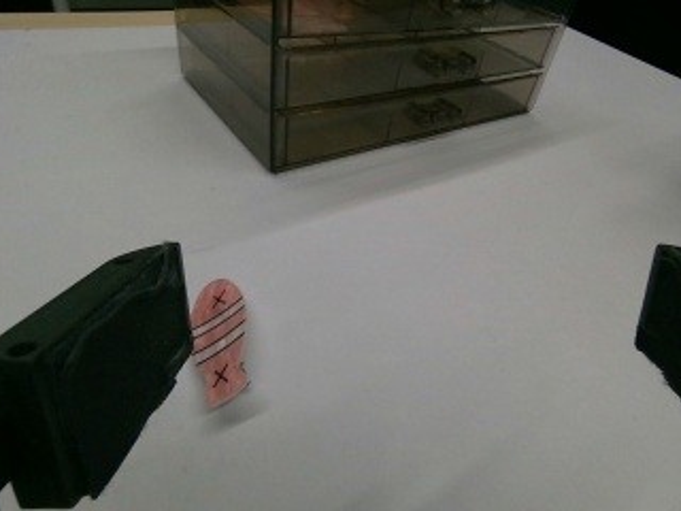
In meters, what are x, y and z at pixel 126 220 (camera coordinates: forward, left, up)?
(0.212, 0.094, 0.016)

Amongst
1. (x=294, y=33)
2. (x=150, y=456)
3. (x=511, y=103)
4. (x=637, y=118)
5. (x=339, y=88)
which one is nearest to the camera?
(x=150, y=456)

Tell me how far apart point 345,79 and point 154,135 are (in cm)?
11.3

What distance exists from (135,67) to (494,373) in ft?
1.018

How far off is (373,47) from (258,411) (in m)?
0.187

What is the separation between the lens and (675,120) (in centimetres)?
41.2

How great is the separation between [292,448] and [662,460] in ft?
0.434

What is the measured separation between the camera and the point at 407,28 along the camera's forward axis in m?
0.242

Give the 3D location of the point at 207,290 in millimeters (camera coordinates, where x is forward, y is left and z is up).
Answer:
(184, 51, -14)

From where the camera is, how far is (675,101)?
455mm

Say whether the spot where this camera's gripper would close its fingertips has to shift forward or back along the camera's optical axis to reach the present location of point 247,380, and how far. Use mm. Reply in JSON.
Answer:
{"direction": "forward", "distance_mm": 42}

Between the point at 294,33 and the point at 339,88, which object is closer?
the point at 294,33

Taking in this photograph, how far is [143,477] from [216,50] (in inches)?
8.77

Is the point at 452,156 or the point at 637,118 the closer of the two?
the point at 452,156

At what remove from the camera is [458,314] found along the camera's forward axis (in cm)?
19.5

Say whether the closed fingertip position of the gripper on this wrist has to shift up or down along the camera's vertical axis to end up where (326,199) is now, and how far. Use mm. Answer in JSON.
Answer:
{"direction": "up", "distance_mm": 36}

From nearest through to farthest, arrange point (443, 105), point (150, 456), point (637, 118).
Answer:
point (150, 456)
point (443, 105)
point (637, 118)

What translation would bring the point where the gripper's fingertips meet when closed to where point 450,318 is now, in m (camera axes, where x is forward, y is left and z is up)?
(0.082, -0.026, -0.020)

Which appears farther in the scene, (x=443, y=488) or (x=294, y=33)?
(x=294, y=33)

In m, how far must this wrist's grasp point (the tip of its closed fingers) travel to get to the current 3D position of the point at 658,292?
0.050

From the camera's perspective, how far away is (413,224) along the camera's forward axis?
23.7 cm

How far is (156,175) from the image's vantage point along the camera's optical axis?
240mm

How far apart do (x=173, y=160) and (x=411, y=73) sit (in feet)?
0.466

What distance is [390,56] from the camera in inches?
9.78

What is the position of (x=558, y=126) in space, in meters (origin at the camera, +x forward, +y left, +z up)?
(0.360, -0.178, 0.105)

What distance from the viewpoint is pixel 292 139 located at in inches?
9.72

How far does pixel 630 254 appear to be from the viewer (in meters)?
0.245
